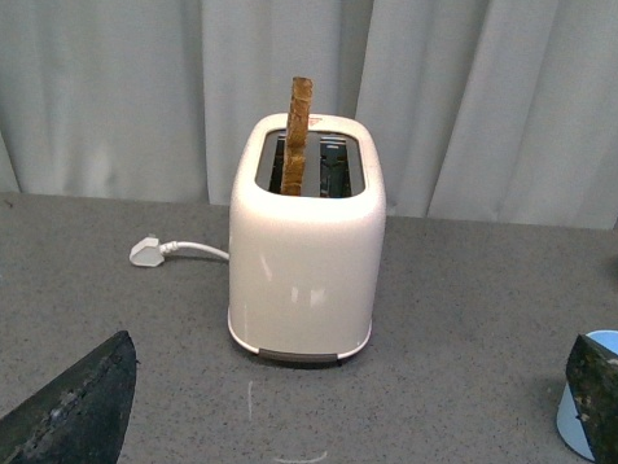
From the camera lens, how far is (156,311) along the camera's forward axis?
1.722 feet

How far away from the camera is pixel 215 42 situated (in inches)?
24.16

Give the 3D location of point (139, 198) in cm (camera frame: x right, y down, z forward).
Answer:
(-24.2, -4.7, 73.4)

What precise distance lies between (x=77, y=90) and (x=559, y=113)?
60.6 cm

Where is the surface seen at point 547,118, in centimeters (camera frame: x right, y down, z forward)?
(29.8, -14.1, 65.6)

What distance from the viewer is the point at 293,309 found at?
0.431 metres

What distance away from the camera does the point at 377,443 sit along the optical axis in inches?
15.94

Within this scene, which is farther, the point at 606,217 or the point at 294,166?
the point at 606,217

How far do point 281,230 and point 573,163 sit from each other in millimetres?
472

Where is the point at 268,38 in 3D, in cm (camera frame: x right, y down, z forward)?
(-4.7, -22.6, 61.3)

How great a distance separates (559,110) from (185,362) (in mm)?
531

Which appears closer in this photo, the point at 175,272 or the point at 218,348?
the point at 218,348

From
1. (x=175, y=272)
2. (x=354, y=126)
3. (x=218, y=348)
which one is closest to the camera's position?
(x=218, y=348)

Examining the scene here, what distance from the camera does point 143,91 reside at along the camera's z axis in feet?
2.138

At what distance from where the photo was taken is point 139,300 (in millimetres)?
538

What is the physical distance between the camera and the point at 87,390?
0.078 m

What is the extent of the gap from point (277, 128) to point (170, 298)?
0.209 meters

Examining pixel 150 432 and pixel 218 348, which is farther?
pixel 218 348

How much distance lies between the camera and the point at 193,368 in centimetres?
46.0

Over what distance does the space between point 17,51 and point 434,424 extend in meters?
0.637

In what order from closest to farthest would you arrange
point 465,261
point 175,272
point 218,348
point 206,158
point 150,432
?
point 150,432 < point 218,348 < point 175,272 < point 465,261 < point 206,158

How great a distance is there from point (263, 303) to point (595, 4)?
494mm

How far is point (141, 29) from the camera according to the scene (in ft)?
2.003
